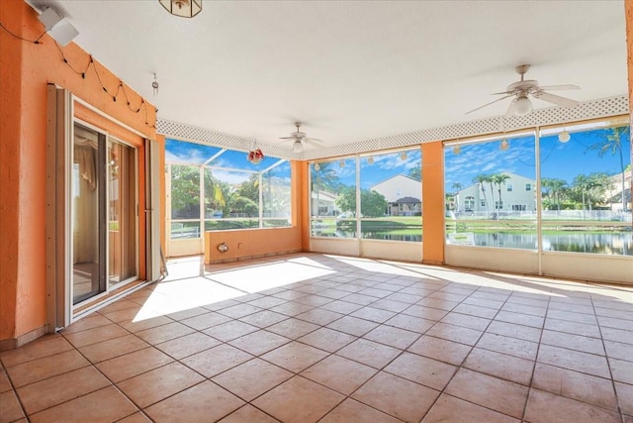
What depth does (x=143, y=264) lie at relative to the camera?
204 inches

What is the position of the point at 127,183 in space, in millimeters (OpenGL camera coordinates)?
(-2971, 434, -4949)

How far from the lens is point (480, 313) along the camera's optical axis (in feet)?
12.0

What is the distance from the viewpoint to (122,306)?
3924 millimetres

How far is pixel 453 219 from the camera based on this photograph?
6848mm

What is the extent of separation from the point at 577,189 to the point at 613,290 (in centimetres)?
186

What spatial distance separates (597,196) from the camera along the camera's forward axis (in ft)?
17.9

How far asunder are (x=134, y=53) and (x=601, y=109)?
6924 mm

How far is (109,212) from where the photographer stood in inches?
170

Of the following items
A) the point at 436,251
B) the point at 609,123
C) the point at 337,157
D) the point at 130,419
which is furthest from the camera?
the point at 337,157

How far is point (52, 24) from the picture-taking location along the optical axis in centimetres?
274

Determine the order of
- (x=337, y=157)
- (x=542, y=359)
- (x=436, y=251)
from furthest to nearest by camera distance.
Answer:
(x=337, y=157) > (x=436, y=251) > (x=542, y=359)

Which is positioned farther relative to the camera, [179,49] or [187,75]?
[187,75]

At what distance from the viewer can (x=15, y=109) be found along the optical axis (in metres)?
2.71

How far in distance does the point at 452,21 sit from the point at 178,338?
3.96 m

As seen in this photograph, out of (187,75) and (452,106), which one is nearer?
(187,75)

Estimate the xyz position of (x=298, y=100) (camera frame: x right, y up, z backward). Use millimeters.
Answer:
(-293, 1775, -5055)

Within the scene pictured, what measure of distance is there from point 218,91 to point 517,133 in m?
5.53

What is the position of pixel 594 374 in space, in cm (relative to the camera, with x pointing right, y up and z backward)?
(202, -119, -229)

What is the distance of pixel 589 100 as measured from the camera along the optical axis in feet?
17.0

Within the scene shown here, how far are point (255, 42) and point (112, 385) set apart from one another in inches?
129

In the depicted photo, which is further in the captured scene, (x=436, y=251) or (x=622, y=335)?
(x=436, y=251)

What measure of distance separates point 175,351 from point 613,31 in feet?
16.9
